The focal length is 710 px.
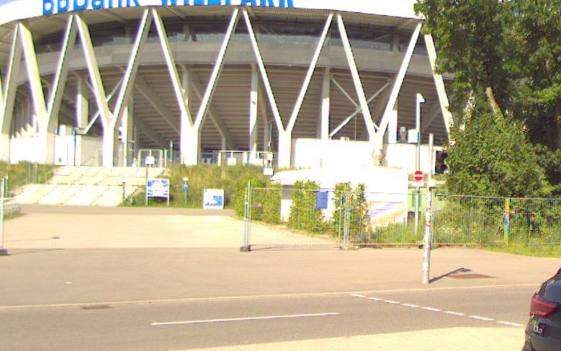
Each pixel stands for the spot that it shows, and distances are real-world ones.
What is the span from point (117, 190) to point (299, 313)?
57.3m

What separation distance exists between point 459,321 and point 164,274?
8.47 metres

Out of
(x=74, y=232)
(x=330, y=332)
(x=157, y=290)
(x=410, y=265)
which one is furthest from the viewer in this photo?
(x=74, y=232)

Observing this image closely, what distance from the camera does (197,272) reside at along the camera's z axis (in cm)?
1677

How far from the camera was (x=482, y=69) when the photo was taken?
130ft

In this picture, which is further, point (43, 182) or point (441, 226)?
point (43, 182)

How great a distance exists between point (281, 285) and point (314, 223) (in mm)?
17720

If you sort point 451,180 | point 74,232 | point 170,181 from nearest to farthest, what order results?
point 74,232 < point 451,180 < point 170,181

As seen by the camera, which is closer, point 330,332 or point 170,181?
point 330,332

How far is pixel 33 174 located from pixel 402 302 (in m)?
65.4

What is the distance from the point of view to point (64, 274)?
16.0 meters

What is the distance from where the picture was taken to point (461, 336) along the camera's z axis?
7.61 meters

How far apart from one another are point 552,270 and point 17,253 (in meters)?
18.0

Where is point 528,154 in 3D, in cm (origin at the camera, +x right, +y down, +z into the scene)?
(1032, -87, 2857)

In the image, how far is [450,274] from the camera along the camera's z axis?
17.2 meters

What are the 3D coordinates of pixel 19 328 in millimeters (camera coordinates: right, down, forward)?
(-3245, 1861, 9435)

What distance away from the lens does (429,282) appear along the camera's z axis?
15923mm

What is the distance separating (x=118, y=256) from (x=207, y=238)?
257 inches

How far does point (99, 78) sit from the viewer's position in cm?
8427

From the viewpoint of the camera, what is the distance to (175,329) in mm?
9185

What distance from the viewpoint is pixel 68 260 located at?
18437 mm

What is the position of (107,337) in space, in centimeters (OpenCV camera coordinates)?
(-200, 184, 865)

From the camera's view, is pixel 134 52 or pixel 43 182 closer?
pixel 43 182
